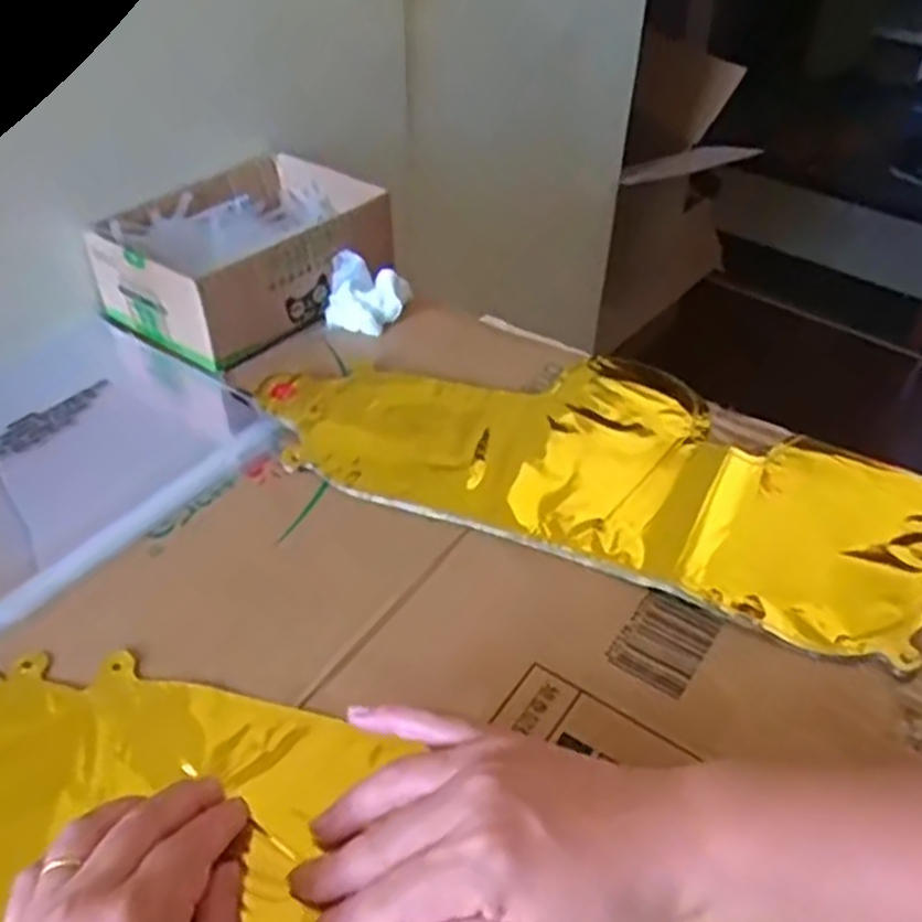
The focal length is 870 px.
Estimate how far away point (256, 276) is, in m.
0.606
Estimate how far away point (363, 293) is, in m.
0.610
